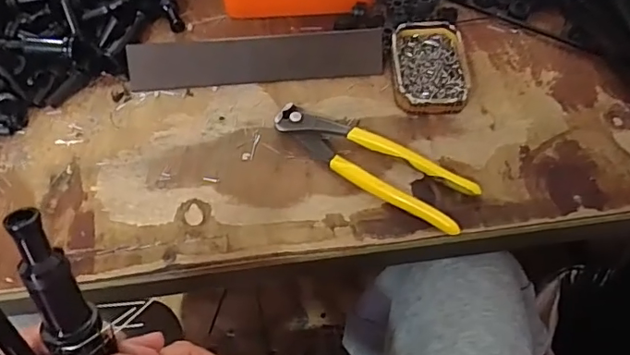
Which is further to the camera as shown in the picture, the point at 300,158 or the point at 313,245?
the point at 300,158

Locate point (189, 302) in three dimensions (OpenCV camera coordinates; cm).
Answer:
(-25.2, 25.2, 106.5)

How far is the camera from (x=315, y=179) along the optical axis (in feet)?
1.367

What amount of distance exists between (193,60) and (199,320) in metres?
0.727

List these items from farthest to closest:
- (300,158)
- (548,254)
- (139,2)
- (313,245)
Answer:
(548,254)
(139,2)
(300,158)
(313,245)

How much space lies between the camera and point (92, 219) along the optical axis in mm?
396

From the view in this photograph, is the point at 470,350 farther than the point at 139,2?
No

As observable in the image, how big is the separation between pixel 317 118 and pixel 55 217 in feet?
0.698

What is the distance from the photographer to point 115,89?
17.93 inches

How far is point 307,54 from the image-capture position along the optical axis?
45.7 centimetres

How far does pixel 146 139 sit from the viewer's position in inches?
17.11

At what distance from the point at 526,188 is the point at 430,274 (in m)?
0.101

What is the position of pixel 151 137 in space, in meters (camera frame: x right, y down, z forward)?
(-0.134, -0.033, 0.435)

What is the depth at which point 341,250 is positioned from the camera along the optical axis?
38.6 cm

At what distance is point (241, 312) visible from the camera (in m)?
1.077

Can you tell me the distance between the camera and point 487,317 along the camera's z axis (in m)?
0.402

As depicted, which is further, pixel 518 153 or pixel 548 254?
pixel 548 254

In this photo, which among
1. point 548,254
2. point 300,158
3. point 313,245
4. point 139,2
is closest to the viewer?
point 313,245

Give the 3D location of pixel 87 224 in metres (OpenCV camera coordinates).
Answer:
(-0.170, 0.035, 0.394)

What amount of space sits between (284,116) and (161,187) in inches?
4.39

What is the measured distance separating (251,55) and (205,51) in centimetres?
4.0

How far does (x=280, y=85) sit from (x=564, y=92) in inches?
9.56

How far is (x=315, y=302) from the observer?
1.075 meters
